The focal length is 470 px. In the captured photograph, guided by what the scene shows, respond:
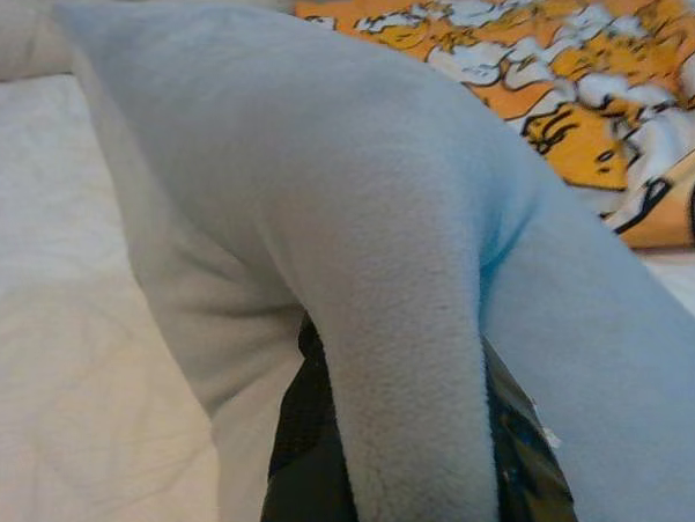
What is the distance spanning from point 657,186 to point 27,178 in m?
0.66

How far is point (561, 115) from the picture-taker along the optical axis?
48.1cm

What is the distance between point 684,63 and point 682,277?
38.4 cm

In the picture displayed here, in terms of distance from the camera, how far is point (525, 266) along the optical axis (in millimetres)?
118

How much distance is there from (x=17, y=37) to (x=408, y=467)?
1.10 meters

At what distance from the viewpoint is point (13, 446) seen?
283 mm

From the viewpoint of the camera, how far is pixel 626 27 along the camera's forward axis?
73.1 centimetres

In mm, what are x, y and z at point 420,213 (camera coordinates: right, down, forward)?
(10, -6, 64)

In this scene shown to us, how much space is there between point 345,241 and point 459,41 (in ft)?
2.62

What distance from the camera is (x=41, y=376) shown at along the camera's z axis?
32.4cm

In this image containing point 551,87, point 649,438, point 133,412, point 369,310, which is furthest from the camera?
point 551,87

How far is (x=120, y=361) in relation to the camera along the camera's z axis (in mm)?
326

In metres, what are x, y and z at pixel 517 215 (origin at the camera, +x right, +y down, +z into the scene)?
(0.043, -0.011, 0.119)

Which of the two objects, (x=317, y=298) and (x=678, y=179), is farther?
(x=678, y=179)

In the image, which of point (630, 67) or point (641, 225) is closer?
point (641, 225)

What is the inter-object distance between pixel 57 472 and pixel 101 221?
10.71 inches

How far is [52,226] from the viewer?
0.48m

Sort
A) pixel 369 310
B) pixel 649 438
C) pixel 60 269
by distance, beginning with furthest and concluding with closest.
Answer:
pixel 60 269 → pixel 649 438 → pixel 369 310

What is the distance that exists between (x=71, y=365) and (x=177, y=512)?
5.75 inches

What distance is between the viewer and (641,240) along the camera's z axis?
349mm

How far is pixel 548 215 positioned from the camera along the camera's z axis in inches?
5.08

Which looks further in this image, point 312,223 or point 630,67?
point 630,67

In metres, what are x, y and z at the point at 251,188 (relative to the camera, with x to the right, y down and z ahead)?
(-0.019, -0.015, 0.096)
